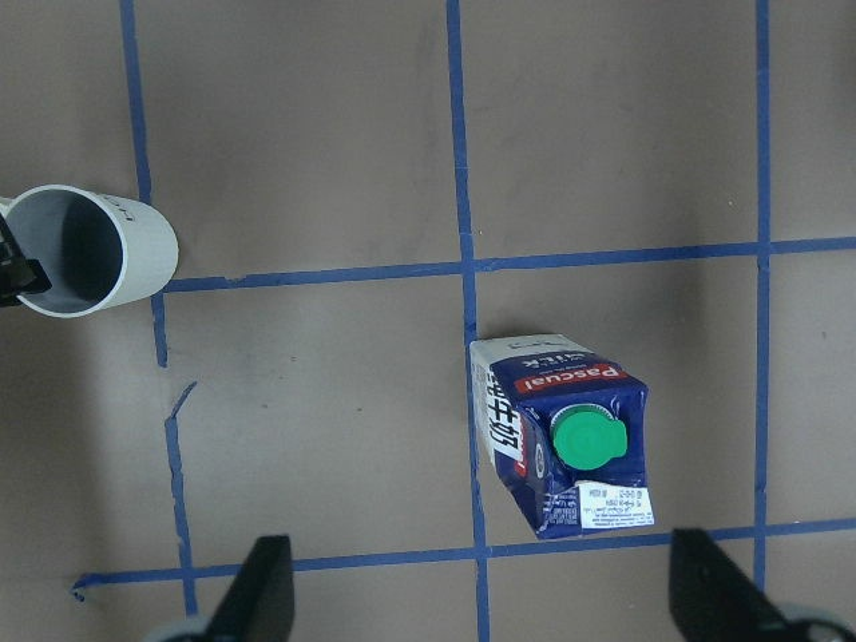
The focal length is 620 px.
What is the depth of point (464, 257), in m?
0.492
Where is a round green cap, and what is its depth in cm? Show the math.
Position in the image: (590, 435)
Edges: (553, 445), (625, 427)
Size in pixels = sqrt((625 - 553)^2 + (445 - 427)^2) = 74 px
Physical size ≈ 3.6 cm
Distance = focal length * physical size / size in pixels = 620 * 3.6 / 74 = 30.2 cm
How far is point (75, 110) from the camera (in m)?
0.469
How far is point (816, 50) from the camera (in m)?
0.479
